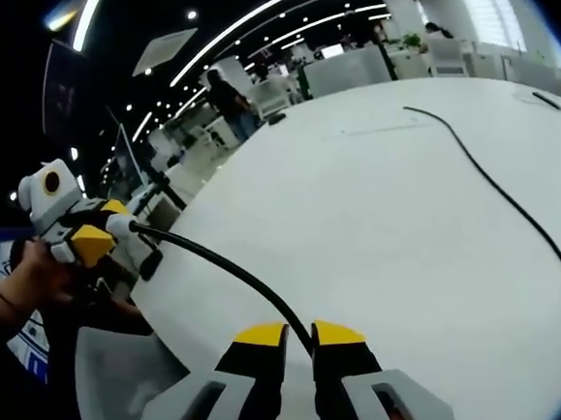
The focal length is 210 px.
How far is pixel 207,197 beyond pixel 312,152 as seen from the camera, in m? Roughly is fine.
Just about 0.13 m.
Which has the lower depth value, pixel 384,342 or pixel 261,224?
Pixel 384,342 is the nearer one.
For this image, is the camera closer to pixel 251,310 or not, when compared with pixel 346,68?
yes
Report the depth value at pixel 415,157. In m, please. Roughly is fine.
Roughly 0.30 m from the viewpoint.
